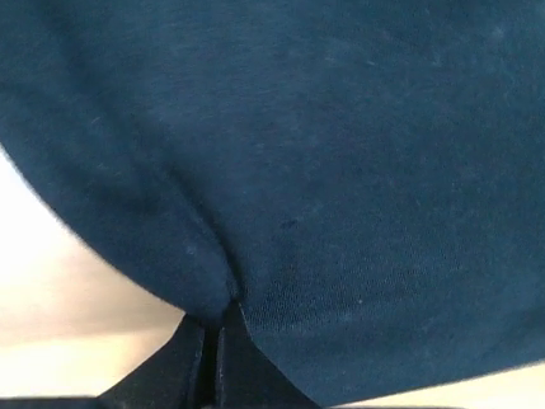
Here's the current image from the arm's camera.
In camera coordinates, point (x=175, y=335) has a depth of 111 millimetres.
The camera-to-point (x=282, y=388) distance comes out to 83 millimetres.
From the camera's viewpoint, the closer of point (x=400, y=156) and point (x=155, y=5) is point (x=155, y=5).
